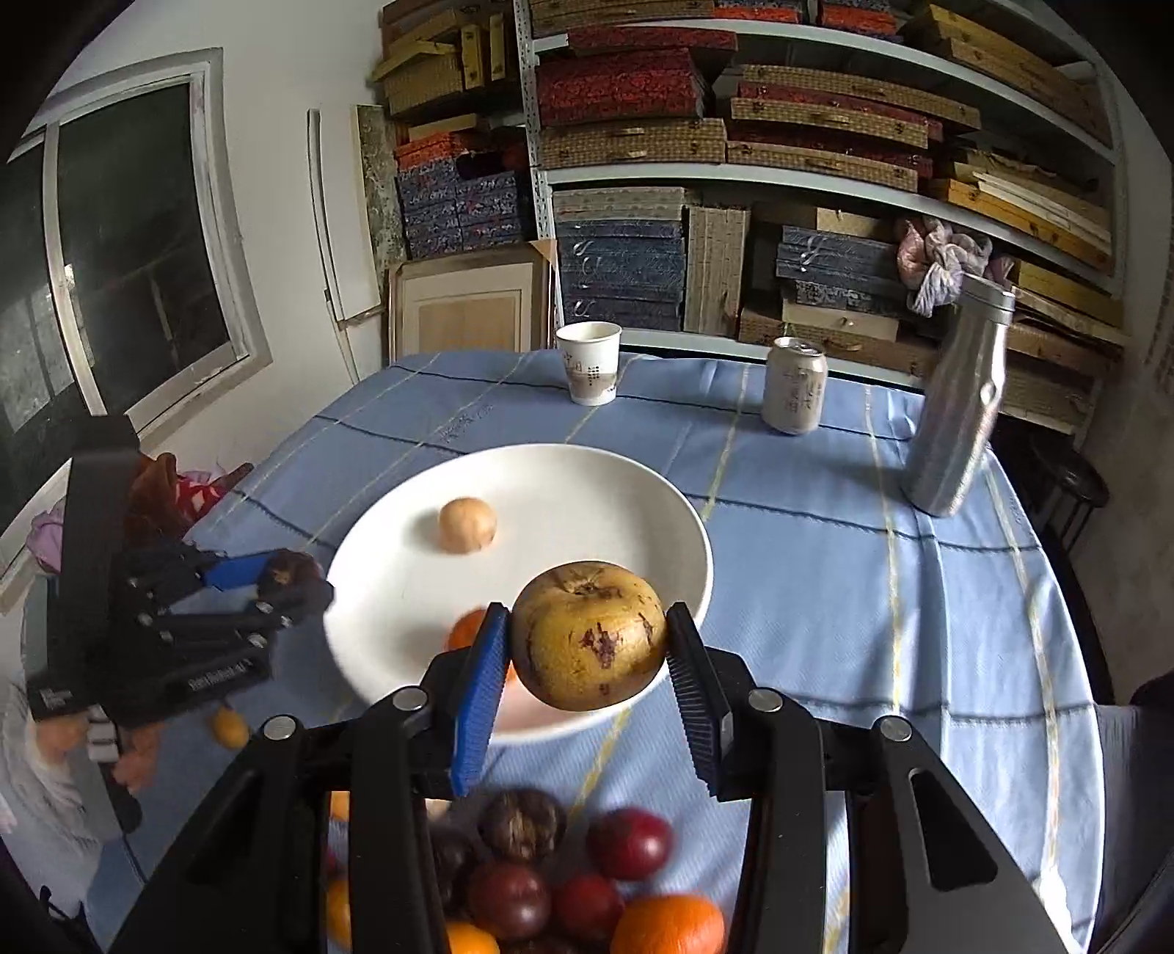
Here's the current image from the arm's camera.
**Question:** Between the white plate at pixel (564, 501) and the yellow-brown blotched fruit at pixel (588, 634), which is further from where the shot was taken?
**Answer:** The white plate is further.

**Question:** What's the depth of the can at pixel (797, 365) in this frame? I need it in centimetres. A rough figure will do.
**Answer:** Roughly 39 centimetres.

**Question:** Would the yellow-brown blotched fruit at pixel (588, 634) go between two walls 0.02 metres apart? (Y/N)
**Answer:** N

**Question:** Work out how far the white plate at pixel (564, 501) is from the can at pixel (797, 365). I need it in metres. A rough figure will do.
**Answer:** approx 0.26 metres

